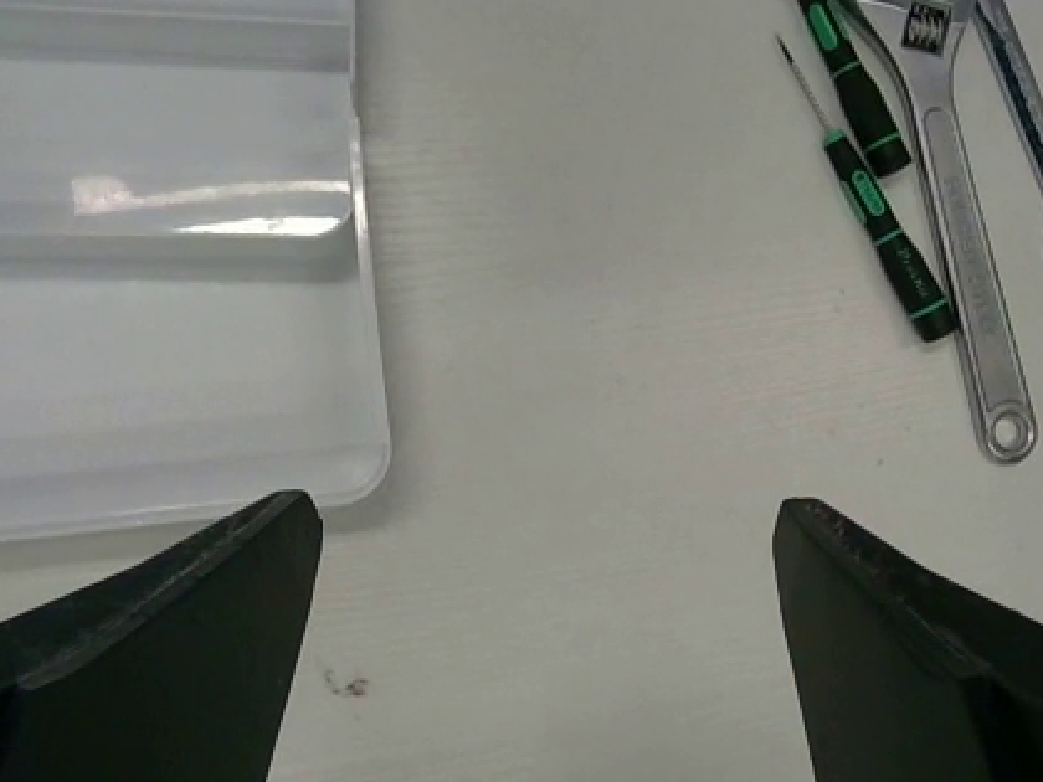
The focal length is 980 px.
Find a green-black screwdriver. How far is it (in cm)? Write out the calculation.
Location: (907, 271)
Endpoints: (780, 38), (943, 337)
Size in the image = √((943 - 780)² + (337 - 38)²) = 341 px
Actual size ≈ 14.4 cm
Distance = focal length × actual size / size in the image = 980 × 14.4 / 341 = 41.4 cm
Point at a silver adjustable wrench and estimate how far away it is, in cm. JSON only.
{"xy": [915, 16], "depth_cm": 41.7}
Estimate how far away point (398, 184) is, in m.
0.381
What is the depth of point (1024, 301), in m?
0.427
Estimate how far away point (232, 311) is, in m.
0.363
